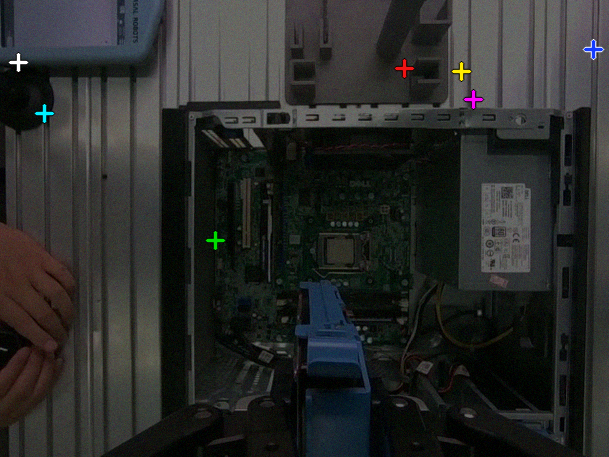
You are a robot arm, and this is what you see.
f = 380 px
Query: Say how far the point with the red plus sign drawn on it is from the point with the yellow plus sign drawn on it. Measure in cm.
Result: 7.4 cm
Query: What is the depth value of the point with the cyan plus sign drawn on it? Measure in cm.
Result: 50.3 cm
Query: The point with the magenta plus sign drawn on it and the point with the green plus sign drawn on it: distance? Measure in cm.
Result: 37.6 cm
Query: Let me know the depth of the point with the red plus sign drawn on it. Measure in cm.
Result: 47.9 cm
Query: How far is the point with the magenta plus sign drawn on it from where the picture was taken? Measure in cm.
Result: 48.0 cm
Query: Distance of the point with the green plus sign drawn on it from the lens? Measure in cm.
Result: 48.1 cm
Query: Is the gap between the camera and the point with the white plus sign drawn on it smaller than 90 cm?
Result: yes
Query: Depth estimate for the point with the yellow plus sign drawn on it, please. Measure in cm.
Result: 48.1 cm
